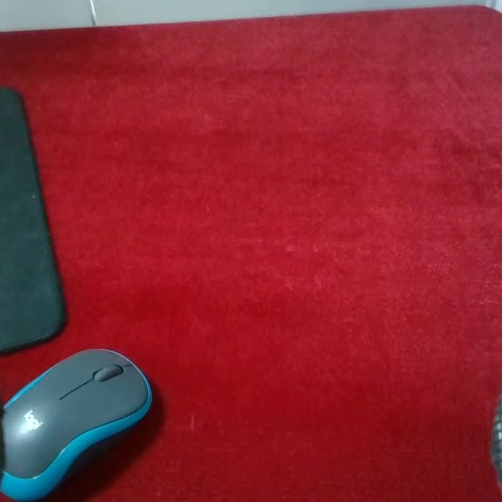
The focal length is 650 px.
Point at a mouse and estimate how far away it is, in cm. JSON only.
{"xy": [81, 405], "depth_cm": 35.1}
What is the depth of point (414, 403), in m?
0.384
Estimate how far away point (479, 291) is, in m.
0.433
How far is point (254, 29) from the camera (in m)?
0.637
